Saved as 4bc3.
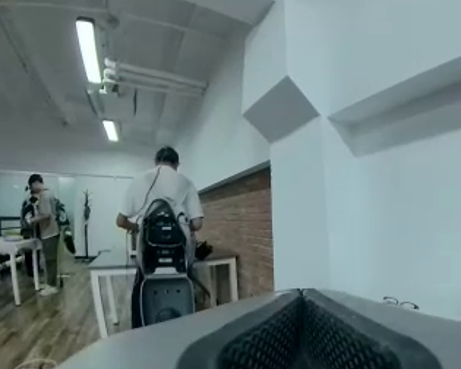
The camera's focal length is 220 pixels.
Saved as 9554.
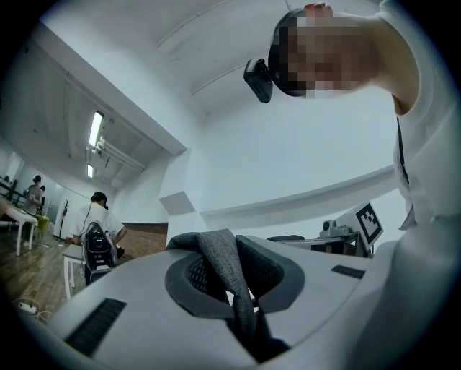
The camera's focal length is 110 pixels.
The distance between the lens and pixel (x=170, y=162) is 1.23 m.
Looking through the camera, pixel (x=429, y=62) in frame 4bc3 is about 0.41 m away.
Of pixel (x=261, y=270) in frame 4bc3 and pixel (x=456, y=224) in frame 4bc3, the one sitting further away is pixel (x=261, y=270) in frame 4bc3.
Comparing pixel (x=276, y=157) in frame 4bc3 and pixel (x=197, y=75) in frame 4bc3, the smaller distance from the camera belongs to pixel (x=276, y=157) in frame 4bc3.
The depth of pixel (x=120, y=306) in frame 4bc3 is 2.93 m.
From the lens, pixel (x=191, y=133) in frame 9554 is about 1.30 m away.
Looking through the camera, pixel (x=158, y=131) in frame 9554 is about 0.92 m away.
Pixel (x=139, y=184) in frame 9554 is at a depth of 2.29 m.
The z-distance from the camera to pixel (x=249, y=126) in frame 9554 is 1.12 m.
